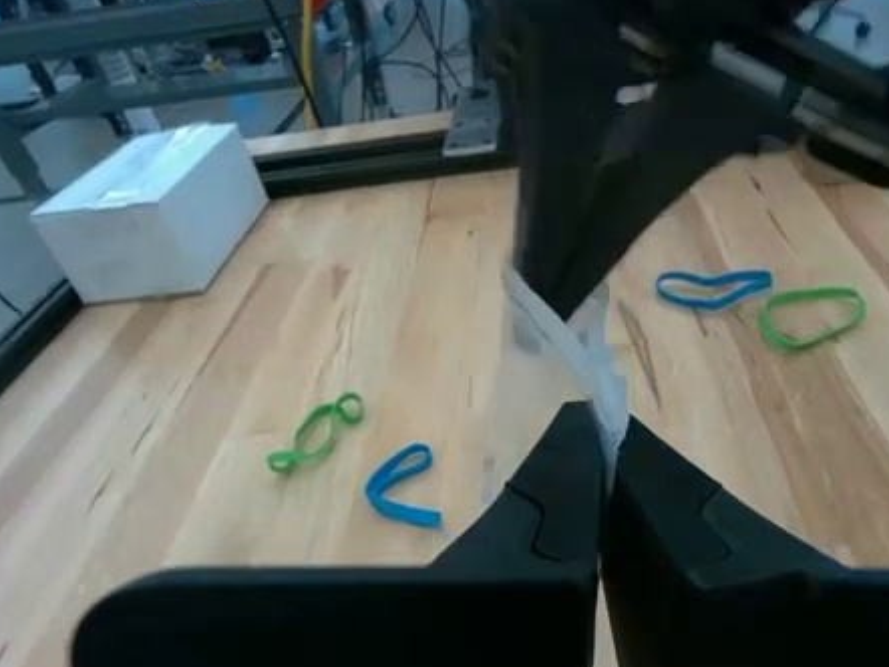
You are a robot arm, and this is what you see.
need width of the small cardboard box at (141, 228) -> ~7.0 inches
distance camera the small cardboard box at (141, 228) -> ~18.5 inches
